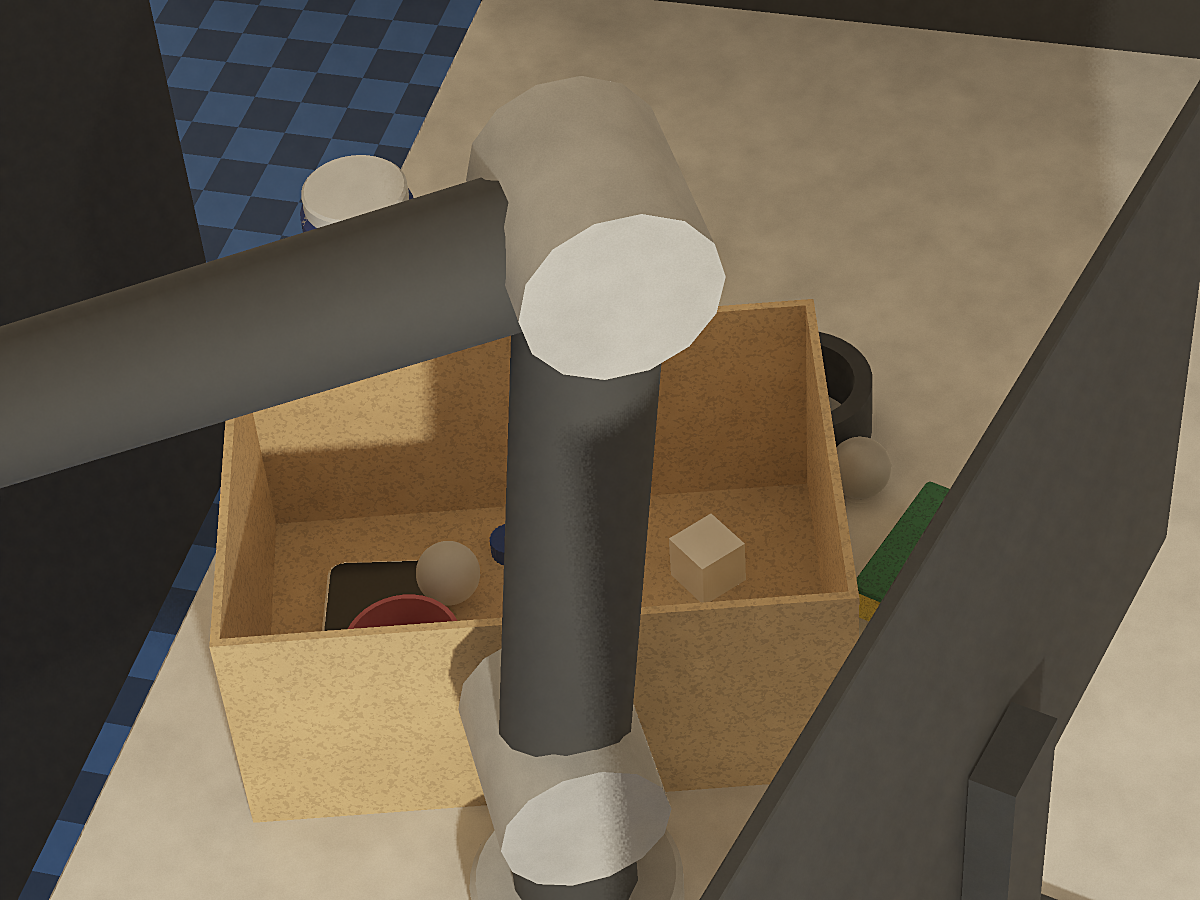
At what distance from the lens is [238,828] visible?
1.701 metres

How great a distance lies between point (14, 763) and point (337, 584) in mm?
702

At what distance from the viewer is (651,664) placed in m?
1.613

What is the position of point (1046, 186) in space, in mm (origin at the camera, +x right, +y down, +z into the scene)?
(344, -203, 2087)

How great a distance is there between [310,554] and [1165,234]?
71.0cm

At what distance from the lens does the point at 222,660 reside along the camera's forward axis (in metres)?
1.592

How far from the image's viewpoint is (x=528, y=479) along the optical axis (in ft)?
4.427

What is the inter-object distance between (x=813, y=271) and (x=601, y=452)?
29.15 inches

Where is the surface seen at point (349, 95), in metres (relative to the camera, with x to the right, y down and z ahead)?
(-0.301, -0.426, 3.261)

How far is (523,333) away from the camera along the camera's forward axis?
1234mm

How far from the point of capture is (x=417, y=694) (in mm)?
1622

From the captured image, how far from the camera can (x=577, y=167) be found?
1228mm

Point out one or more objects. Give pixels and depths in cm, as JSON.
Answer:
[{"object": "cube", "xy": [707, 559], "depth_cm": 178.4}]

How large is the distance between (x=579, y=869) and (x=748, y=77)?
0.876m

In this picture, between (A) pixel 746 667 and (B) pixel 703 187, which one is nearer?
(A) pixel 746 667

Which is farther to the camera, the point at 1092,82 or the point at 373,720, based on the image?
the point at 1092,82

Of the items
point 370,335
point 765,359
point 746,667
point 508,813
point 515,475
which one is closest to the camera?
point 370,335

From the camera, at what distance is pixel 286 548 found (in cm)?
186.3
